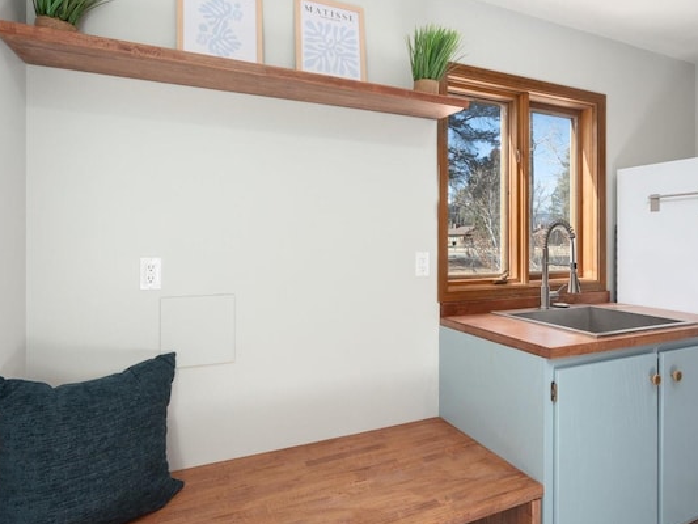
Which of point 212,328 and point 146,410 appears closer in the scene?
point 146,410

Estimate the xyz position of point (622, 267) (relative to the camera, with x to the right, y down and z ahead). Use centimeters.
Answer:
(159, 3, 239)

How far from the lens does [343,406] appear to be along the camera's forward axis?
180cm

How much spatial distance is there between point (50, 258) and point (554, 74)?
251 centimetres

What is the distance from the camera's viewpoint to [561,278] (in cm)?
242

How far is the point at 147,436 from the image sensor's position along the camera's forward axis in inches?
50.0

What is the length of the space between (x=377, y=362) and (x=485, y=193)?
3.55ft

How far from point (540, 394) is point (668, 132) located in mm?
2309

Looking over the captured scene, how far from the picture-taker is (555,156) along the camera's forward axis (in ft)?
8.12

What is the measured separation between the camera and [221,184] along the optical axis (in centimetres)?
160

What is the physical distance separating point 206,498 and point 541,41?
262cm

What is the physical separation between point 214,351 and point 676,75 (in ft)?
10.8

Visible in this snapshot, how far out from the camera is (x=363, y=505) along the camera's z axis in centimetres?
130

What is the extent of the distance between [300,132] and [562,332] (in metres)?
1.31

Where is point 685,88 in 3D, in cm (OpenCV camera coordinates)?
(224, -116, 275)

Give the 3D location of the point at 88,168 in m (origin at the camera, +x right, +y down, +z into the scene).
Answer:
(-0.87, -0.31, 1.44)

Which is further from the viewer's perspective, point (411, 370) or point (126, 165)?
point (411, 370)

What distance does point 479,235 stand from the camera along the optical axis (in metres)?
2.23

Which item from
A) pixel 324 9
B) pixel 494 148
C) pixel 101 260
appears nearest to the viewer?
pixel 101 260

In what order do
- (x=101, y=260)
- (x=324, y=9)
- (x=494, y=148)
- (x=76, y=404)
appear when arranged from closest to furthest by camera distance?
(x=76, y=404), (x=101, y=260), (x=324, y=9), (x=494, y=148)

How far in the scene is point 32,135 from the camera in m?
1.37

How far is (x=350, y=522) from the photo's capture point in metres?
1.23

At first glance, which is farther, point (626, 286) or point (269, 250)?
point (626, 286)
